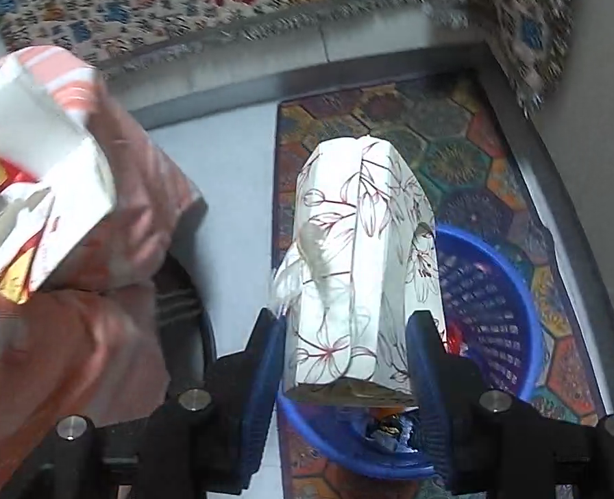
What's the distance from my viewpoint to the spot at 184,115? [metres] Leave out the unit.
0.988
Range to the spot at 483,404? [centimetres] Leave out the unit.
7.4
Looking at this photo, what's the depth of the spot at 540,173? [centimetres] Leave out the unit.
68.6
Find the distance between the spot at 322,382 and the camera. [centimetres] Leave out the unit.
10.4
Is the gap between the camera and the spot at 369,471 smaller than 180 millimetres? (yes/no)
no
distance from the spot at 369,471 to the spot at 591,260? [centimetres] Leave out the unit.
47.6
